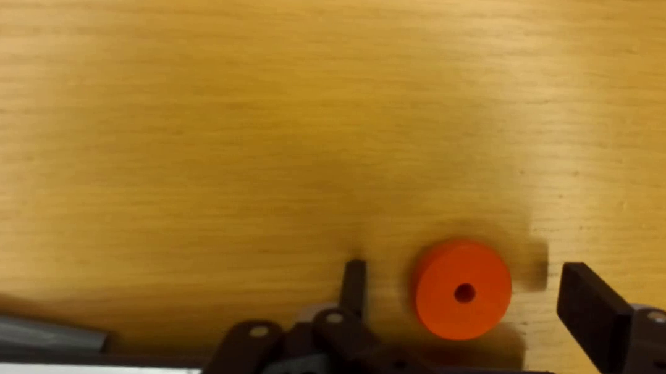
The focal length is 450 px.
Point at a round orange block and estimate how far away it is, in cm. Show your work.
Location: (462, 286)
Edge pixels: (462, 239), (462, 339)
Apparent span = 339 - 239 = 100 px
Real span ≈ 3.7 cm
Distance = focal length × real span / apparent span = 450 × 3.7 / 100 = 16.6 cm
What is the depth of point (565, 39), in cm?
15.3
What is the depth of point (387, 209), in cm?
16.0
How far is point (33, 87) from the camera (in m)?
0.135
